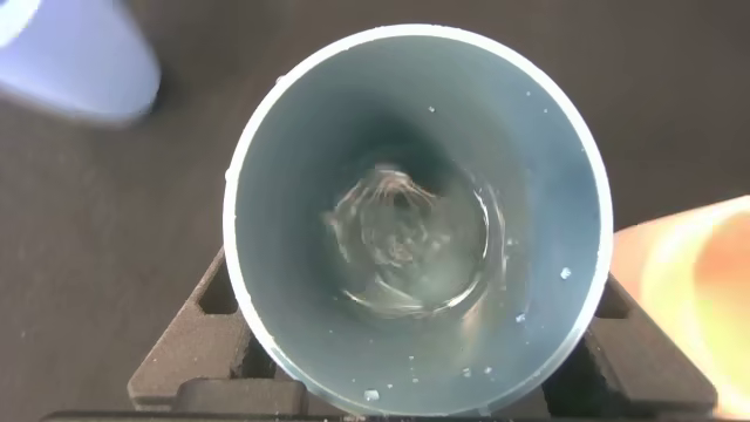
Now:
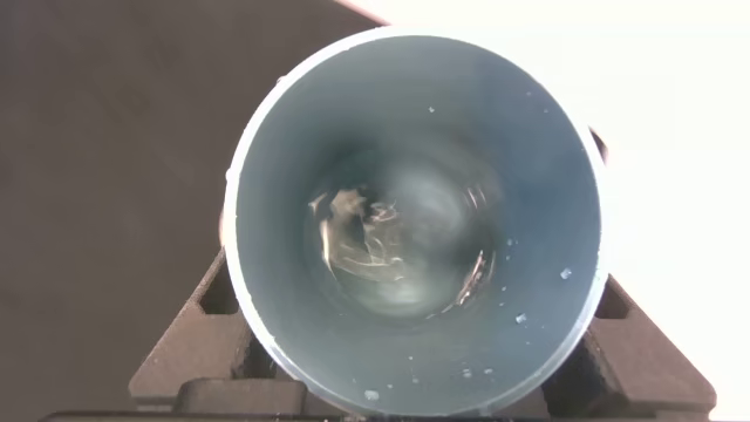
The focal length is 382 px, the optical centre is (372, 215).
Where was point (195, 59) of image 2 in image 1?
[488, 23]
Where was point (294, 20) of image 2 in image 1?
out of view
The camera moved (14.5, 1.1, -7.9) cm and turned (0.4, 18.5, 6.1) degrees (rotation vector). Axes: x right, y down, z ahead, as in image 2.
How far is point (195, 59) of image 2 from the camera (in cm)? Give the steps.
Same point in image 1: (488, 23)
Lens distortion: small
With the camera's turn undone = (488, 23) rotated by (-0.4, -18.5, -6.1) degrees = (341, 29)
Disparity in x = 341 − 195 = 146 px
Pixels from centre = 341 − 372 = -31 px
Depth = (focal length × move right − pixels from centre × move ahead) / disparity = (382 × 14.5 − (-31) × (-7.9)) / 146 = (5539 − 244.9) / 146 = 5294.1 / 146 = 36.3 cm
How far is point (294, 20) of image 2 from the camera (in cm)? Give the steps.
Same point in image 1: out of view, so can't triangulate
Depth by eye ≈ 39.0 cm
